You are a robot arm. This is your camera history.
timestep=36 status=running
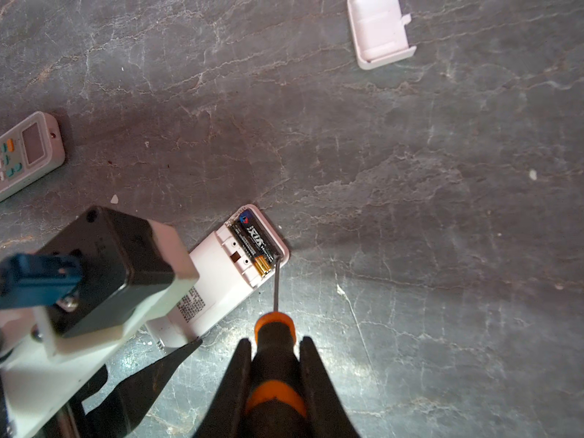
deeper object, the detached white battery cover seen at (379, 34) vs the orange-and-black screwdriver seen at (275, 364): detached white battery cover
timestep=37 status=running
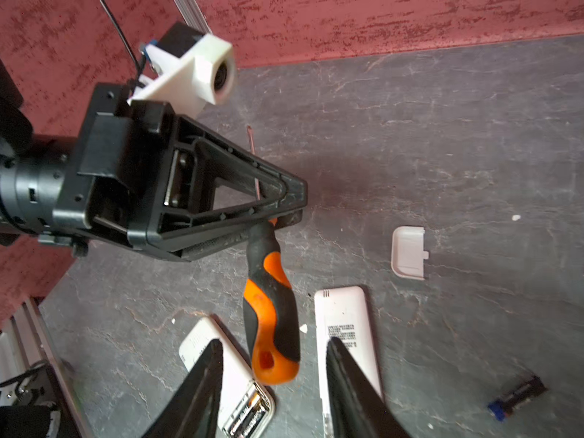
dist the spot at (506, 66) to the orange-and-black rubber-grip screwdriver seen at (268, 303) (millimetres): 465
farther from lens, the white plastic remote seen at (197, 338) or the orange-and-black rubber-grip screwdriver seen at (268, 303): white plastic remote
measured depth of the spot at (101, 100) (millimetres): 100
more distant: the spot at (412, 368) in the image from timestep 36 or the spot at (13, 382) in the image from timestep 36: spot at (412, 368) in the image from timestep 36
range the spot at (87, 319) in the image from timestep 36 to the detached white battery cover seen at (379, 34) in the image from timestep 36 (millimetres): 231
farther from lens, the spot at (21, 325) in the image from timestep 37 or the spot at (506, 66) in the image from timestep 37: spot at (21, 325) in the image from timestep 37
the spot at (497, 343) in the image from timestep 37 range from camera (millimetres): 227
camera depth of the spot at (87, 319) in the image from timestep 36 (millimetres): 74
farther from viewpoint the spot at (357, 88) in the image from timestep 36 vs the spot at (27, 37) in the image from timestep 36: spot at (27, 37) in the image from timestep 36
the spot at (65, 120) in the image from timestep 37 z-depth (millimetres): 469
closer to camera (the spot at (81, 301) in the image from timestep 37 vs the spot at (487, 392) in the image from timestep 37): spot at (487, 392) in the image from timestep 37
